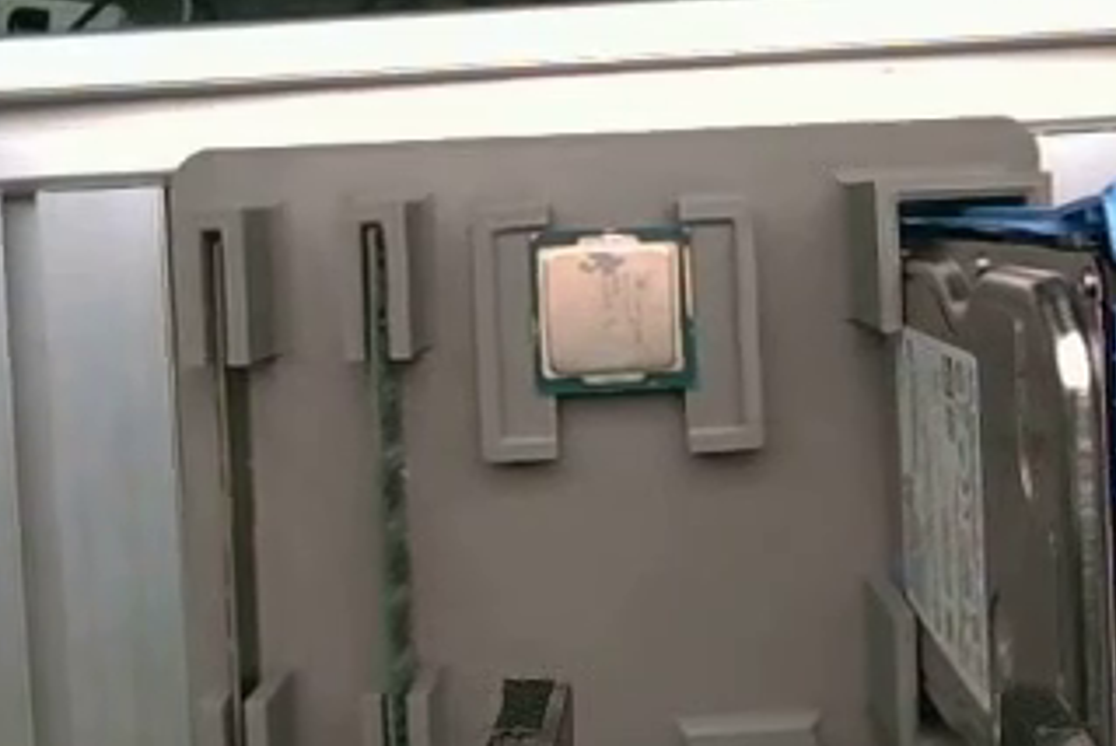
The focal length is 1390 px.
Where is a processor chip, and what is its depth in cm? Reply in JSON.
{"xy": [613, 309], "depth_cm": 31.8}
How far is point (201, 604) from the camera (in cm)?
32.9
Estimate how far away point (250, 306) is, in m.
0.309
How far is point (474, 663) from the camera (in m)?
0.329
